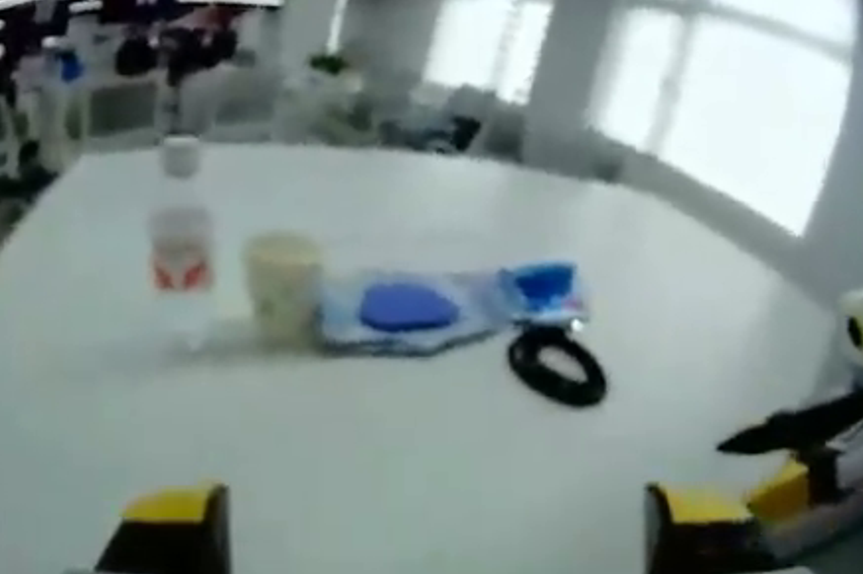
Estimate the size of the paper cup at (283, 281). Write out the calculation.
True span ≈ 9.7 cm
Edge pixels: (283, 233), (283, 344)
Span in the image = 344 − 233 = 111 px
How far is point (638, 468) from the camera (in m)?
0.32
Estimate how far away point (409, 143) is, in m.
2.76
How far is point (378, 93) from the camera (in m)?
2.85
